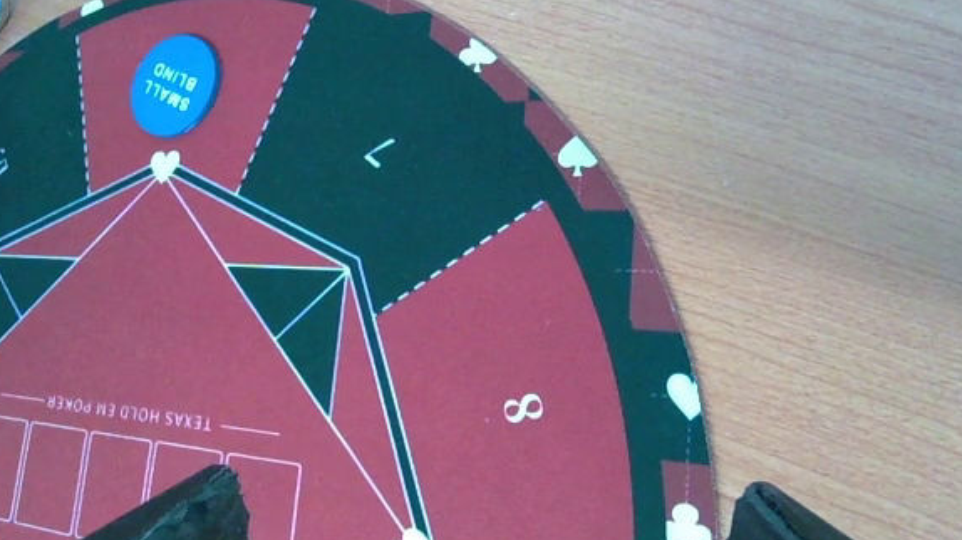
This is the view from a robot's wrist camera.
The lateral move that lines the hand up with the blue button is 146 millimetres left.
The TCP, moving up or down in the tool frame to center on the blue button, needs to go 15 millimetres up.
In the pointing direction, the distance still to close between the jaws and the blue button is 237 millimetres.
